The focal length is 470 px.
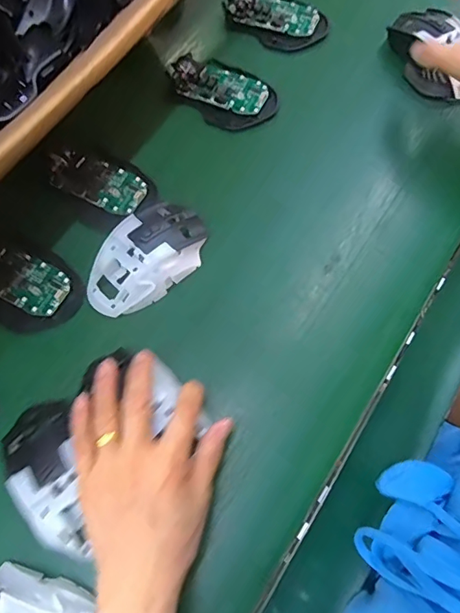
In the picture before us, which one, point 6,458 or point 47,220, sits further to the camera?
point 47,220

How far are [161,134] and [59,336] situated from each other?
0.735 feet

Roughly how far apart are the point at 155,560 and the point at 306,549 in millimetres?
116

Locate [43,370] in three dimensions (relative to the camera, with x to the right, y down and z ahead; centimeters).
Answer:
(-15.1, 5.2, 38.4)

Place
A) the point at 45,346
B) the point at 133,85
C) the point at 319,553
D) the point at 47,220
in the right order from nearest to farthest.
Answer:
the point at 319,553 → the point at 45,346 → the point at 47,220 → the point at 133,85

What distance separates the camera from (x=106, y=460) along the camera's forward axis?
308mm

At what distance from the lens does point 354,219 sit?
43.1 cm

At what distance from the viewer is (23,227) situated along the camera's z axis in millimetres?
430

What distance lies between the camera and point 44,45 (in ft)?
1.357

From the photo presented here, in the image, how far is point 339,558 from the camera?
33.6 cm

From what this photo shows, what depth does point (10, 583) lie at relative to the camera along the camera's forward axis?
0.315 meters

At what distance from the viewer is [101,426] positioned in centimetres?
32.3

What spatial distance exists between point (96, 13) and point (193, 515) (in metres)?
0.416

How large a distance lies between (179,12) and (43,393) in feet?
1.556

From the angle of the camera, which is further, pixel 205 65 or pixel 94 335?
pixel 205 65

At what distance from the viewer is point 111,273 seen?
400 millimetres

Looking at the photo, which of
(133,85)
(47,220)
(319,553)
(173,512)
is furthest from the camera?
(133,85)

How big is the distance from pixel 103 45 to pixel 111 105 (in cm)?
8.3

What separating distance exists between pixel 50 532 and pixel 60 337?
14.8cm

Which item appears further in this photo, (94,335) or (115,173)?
(115,173)

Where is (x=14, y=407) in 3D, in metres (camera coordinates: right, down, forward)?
(-0.168, 0.079, 0.370)

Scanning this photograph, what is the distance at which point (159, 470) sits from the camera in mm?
301

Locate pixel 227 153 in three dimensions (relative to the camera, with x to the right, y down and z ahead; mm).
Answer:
(-2, -150, 466)
